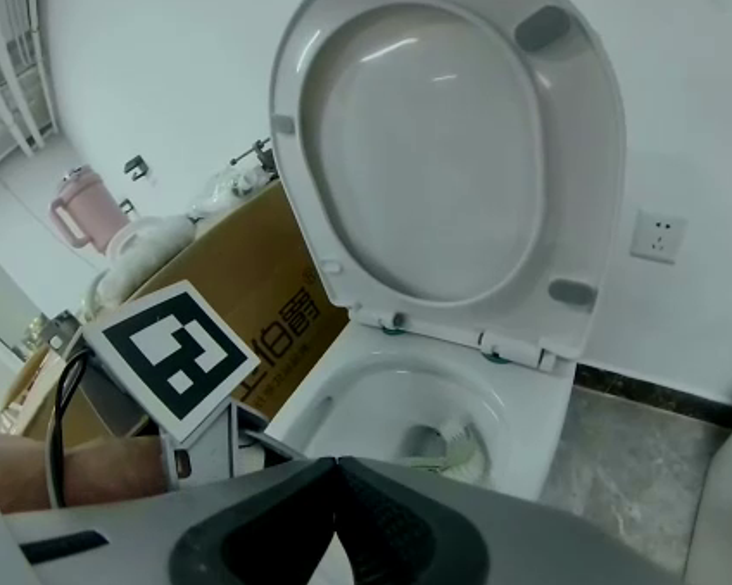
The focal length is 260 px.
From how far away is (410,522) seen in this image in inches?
2.21

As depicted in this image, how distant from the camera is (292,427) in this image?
0.340 m

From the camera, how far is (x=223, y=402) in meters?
0.098

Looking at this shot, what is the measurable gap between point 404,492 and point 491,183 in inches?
9.20

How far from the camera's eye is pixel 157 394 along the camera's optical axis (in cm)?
7.6

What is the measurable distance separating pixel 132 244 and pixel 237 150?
1.790ft

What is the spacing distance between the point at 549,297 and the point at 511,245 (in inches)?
2.31

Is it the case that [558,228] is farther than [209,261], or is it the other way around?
[209,261]

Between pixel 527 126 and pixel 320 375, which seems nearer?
pixel 527 126

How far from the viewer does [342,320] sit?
1.958ft

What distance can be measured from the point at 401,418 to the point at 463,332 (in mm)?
220

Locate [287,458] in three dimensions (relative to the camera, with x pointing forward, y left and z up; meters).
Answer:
(0.119, 0.041, -0.090)

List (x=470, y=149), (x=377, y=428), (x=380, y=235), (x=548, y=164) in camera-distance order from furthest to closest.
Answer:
1. (x=377, y=428)
2. (x=380, y=235)
3. (x=470, y=149)
4. (x=548, y=164)

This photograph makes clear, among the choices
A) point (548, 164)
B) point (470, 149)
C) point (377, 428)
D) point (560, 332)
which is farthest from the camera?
point (377, 428)

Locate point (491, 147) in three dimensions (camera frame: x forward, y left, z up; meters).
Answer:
(0.197, -0.103, 0.119)

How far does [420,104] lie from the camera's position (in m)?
0.209

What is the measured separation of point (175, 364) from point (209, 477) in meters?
0.050

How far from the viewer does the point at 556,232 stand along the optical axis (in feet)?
0.616

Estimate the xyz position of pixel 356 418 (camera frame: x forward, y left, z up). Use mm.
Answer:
(424, 13, -221)

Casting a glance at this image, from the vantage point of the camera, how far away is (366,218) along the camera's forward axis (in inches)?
12.53

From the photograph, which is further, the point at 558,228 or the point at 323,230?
the point at 323,230

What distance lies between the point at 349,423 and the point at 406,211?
13.77 inches

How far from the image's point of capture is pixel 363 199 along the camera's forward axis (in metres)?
0.306
